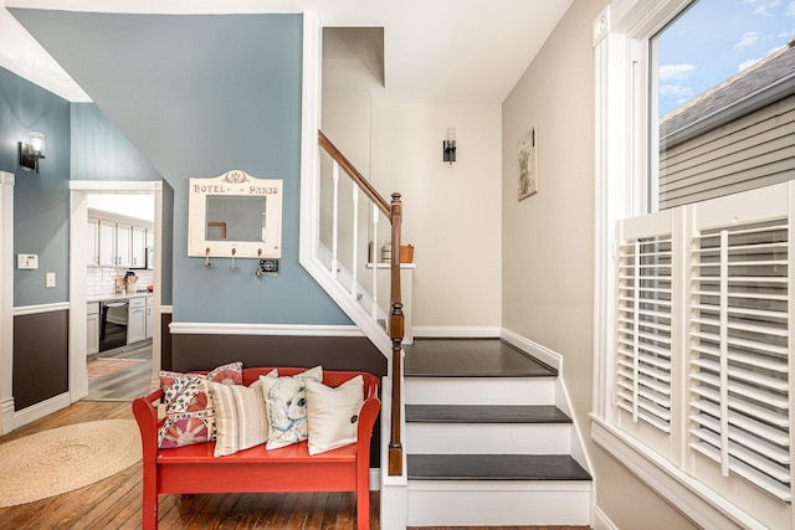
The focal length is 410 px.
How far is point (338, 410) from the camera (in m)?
1.99
